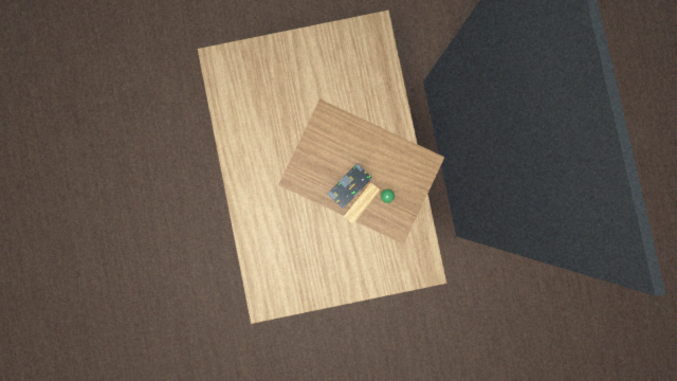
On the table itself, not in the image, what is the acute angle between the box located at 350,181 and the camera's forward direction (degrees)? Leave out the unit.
46
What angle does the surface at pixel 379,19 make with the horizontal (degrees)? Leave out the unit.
0
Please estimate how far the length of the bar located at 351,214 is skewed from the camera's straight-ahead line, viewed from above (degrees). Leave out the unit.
40
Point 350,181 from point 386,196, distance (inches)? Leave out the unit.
4.1
